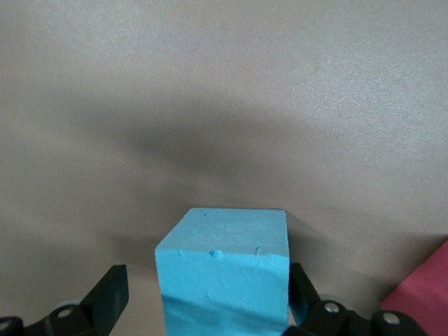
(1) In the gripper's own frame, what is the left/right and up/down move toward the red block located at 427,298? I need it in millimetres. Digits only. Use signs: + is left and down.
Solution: -113, 2
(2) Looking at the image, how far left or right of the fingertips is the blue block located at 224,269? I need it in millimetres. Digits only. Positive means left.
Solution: -10
